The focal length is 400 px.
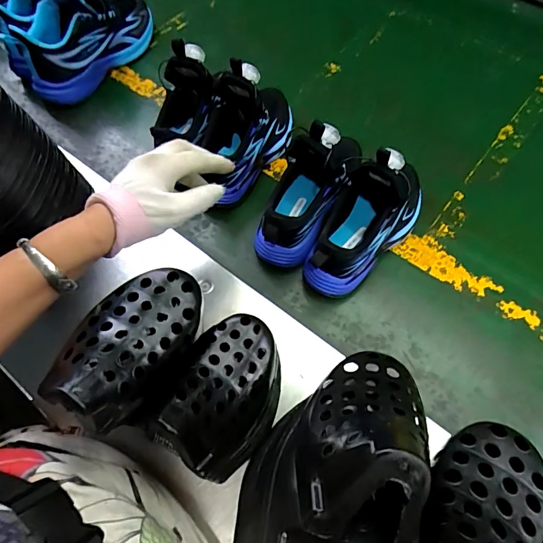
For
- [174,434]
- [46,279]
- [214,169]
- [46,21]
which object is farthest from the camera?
[46,21]

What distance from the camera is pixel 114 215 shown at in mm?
332

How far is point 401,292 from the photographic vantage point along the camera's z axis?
0.49m

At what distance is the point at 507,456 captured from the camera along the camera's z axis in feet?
0.84

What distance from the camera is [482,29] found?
2.581ft

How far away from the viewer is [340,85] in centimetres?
66.7

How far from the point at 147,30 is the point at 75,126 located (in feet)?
0.72

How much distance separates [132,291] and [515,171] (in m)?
0.55

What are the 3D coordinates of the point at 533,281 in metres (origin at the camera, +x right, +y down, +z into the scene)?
(0.318, 0.012, 0.490)

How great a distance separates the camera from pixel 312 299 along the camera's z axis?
0.48 metres

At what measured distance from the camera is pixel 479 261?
50.7 centimetres

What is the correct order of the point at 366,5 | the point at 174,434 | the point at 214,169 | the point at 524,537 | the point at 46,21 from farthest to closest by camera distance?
the point at 366,5, the point at 46,21, the point at 214,169, the point at 174,434, the point at 524,537

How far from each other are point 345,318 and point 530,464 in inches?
9.36

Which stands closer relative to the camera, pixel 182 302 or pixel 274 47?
pixel 182 302

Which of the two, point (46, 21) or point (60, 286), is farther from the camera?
point (46, 21)

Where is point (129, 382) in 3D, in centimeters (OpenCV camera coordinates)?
(-9.5, 7.4, 27.0)

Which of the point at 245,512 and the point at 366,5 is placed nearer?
the point at 245,512

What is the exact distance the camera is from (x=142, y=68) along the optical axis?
27.23 inches

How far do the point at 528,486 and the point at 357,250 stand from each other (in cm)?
25.1

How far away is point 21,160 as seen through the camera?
1.313ft

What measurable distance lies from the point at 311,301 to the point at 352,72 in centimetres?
43.0

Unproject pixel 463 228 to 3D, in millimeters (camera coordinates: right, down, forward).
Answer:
(251, -57, 529)

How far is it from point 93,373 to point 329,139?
1.082 feet
